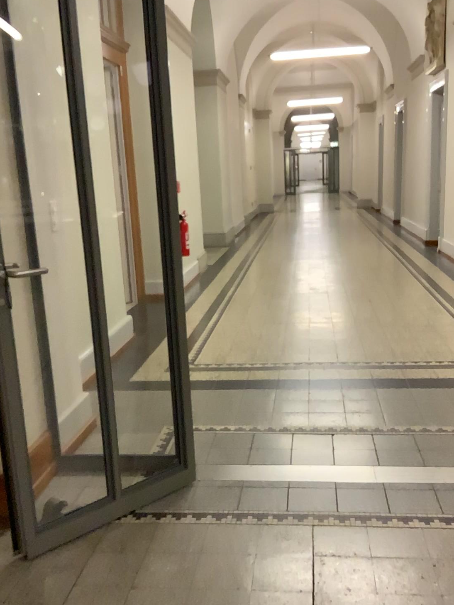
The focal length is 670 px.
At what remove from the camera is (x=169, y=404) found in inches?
147

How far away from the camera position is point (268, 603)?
2.07m

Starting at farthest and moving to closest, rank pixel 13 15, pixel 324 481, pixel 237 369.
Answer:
pixel 237 369 > pixel 13 15 > pixel 324 481

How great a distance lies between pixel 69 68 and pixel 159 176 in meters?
0.55

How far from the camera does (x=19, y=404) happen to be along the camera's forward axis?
7.44 feet

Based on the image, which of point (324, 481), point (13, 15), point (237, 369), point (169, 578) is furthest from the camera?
point (237, 369)

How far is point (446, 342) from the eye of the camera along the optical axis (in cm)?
489

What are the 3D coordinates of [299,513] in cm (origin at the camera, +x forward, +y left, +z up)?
(261, -29, -83)

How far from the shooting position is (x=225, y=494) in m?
2.77

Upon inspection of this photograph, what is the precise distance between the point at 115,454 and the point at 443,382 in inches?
83.7

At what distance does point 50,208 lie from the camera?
3193 millimetres

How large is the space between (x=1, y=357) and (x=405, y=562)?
1.54m

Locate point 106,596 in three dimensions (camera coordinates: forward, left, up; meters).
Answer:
(2.14, 0.39, -0.95)

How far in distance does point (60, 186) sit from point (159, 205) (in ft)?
2.71

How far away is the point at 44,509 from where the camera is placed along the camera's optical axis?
246 centimetres

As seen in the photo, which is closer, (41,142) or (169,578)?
(169,578)

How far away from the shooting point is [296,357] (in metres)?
4.71

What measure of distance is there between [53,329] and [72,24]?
133 cm

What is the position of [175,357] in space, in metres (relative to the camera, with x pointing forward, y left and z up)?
(2.84, 0.22, -0.24)

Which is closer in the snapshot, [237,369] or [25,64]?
[25,64]

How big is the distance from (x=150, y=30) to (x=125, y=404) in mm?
2138

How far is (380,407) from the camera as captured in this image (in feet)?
12.3

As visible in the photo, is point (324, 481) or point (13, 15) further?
point (13, 15)
